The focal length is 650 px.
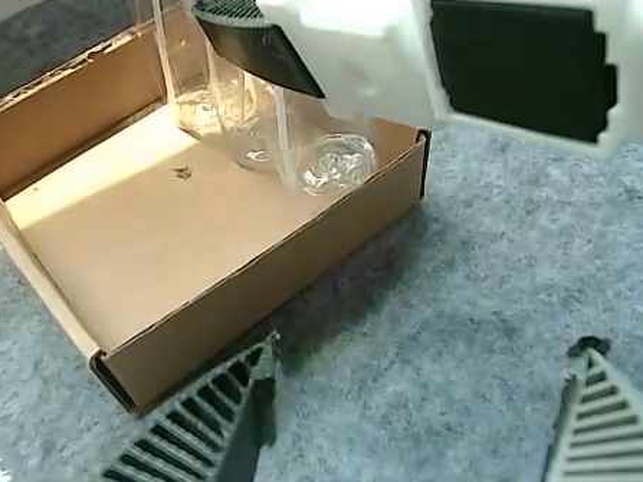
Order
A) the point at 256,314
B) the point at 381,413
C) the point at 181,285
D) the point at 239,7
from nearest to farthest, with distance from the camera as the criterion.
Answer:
the point at 239,7 → the point at 381,413 → the point at 256,314 → the point at 181,285

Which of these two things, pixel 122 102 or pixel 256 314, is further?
pixel 122 102

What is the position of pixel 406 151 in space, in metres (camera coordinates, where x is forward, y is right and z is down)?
(0.251, 0.032, -0.034)

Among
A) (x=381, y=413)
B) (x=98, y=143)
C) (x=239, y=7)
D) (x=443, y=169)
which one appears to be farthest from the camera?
(x=98, y=143)

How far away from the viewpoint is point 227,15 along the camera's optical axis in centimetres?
17.7

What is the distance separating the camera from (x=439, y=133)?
1.013 feet

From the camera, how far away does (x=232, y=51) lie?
178 millimetres

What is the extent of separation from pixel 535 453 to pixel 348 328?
0.255 ft

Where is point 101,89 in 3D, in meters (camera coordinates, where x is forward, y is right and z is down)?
(0.320, -0.109, -0.074)

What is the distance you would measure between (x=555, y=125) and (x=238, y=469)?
0.081 meters

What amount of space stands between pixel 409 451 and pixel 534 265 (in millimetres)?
91

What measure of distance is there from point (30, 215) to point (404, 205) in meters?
0.173

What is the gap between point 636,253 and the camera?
257 millimetres

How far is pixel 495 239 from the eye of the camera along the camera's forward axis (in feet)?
0.879

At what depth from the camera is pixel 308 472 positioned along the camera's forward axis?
0.709 ft

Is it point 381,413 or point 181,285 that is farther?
point 181,285

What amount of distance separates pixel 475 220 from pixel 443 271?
29 millimetres

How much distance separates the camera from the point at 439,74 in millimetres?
129

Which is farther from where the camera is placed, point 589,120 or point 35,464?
point 35,464

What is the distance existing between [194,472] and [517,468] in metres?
0.147

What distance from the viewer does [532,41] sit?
0.108 metres

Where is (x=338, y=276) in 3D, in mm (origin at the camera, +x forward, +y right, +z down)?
(264, 7, 15)

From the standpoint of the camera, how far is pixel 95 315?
26.2 cm
